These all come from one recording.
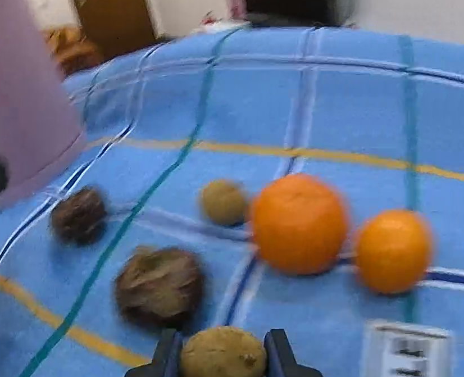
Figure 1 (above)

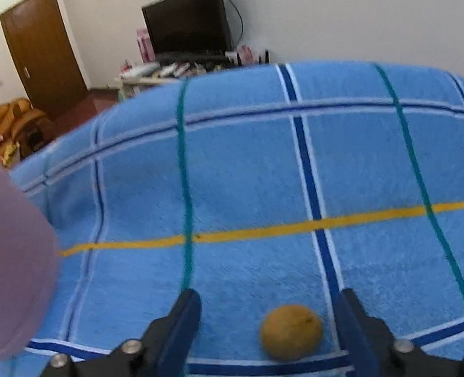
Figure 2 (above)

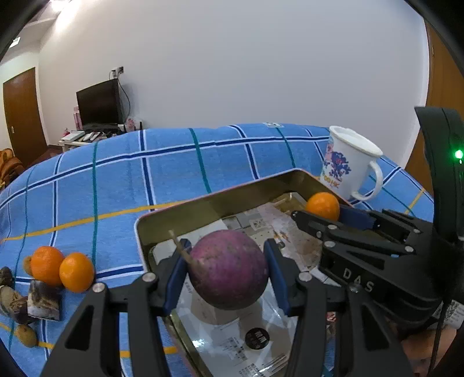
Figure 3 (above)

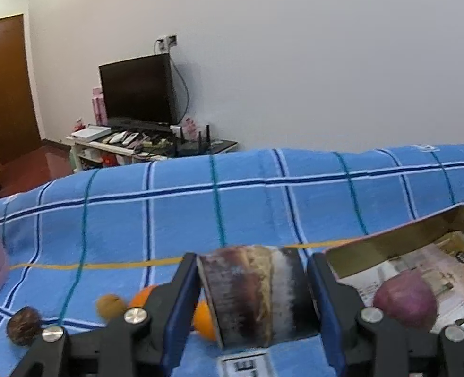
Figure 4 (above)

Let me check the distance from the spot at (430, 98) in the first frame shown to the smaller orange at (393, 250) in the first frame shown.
0.147 m
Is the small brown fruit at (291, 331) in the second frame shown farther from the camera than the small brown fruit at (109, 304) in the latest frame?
no
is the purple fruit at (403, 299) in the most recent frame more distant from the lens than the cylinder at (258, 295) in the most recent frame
yes
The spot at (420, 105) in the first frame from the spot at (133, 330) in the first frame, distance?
0.230 m
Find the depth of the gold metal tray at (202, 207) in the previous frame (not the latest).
0.167 m
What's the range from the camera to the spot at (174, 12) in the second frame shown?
1.453 m
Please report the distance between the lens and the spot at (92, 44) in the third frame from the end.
2.735 m
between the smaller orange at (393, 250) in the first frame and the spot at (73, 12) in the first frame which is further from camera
the spot at (73, 12) in the first frame
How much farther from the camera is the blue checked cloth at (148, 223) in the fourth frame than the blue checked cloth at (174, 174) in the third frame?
0.071 m
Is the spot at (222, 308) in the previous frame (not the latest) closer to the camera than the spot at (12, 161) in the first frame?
yes
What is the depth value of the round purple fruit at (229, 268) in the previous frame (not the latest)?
0.084 m
